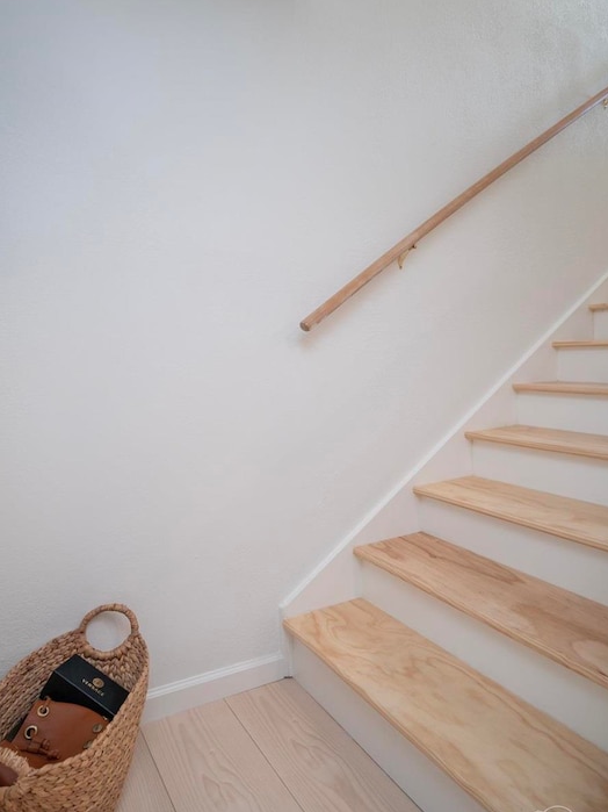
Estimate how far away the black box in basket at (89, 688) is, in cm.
121.9
